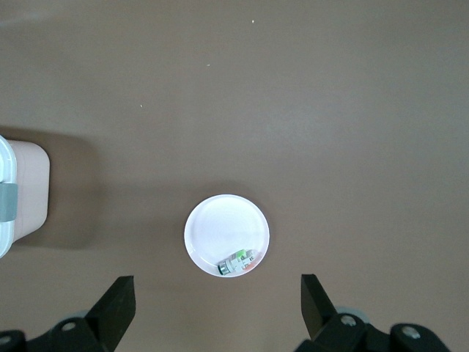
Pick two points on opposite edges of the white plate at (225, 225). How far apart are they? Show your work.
Physical size: about 18.4 cm
Edges: (185, 235), (269, 235)
Apparent size = 269 - 185 = 84 px
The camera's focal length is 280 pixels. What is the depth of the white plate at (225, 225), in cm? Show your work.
Distance = focal length * physical size / apparent size = 280 * 18.4 / 84 = 61.3 cm
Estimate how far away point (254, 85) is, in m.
0.599
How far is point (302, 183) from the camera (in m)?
0.616
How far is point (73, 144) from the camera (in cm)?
61.4
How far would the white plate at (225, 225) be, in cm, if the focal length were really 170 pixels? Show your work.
Distance = focal length * physical size / apparent size = 170 * 18.4 / 84 = 37.2 cm
